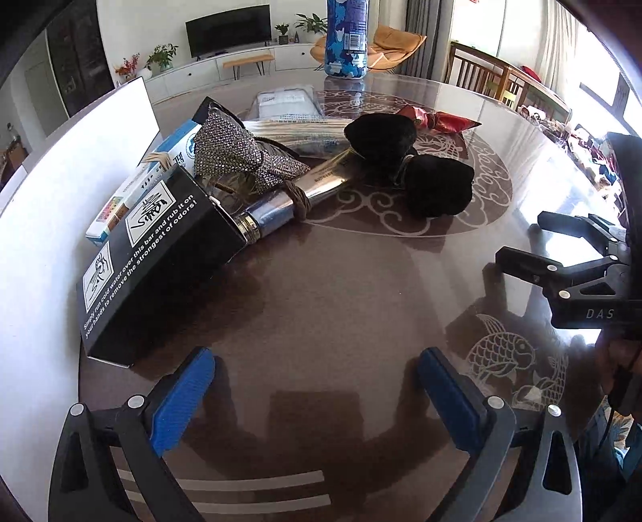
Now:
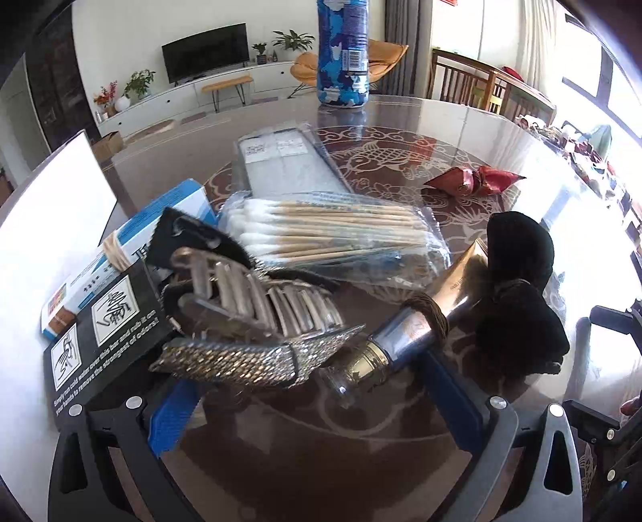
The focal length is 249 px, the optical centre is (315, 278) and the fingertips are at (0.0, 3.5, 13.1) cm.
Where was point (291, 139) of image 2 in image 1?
[295, 94]
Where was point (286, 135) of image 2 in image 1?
[292, 92]
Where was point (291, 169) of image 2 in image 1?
[289, 109]
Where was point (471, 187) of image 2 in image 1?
[425, 122]
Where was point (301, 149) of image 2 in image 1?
[301, 99]
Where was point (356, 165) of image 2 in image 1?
[341, 109]
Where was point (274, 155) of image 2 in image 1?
[280, 102]
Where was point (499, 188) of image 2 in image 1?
[455, 128]
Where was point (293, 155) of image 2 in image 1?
[293, 102]
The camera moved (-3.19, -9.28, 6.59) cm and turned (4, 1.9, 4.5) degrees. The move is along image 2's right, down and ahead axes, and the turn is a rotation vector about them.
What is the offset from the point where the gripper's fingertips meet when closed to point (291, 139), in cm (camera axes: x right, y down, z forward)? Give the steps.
Same point in image 1: (295, 94)
Lens distortion: too large to triangulate
Depth ~ 23.2 cm
Right of the camera ~ -2.5 cm
Down from the camera ~ -14.6 cm
From the fingertips = (right, down, depth) - fingertips = (-2.5, -14.6, 23.2) - (0.0, 3.5, 13.1) = (-2.5, -18.1, 10.1) cm
Between the fingers? no
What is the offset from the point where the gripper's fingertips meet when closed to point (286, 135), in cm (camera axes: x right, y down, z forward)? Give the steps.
Same point in image 1: (292, 92)
Lens distortion: too large to triangulate
Depth ~ 24.1 cm
Right of the camera ~ -3.2 cm
Down from the camera ~ -15.8 cm
From the fingertips = (right, down, depth) - fingertips = (-3.2, -15.8, 24.1) - (0.0, 3.5, 13.1) = (-3.2, -19.3, 11.0) cm
Between the fingers? no
